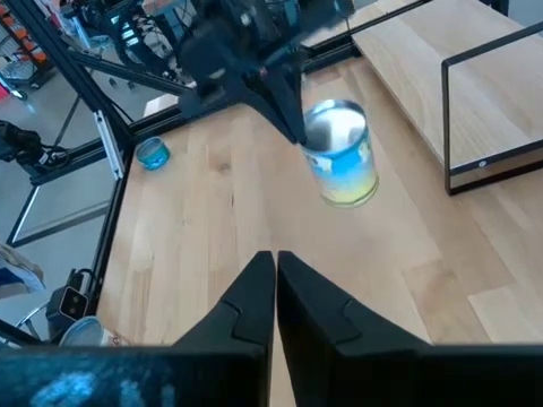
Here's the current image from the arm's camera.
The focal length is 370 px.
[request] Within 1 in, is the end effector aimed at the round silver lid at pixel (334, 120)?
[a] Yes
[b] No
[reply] [b] No
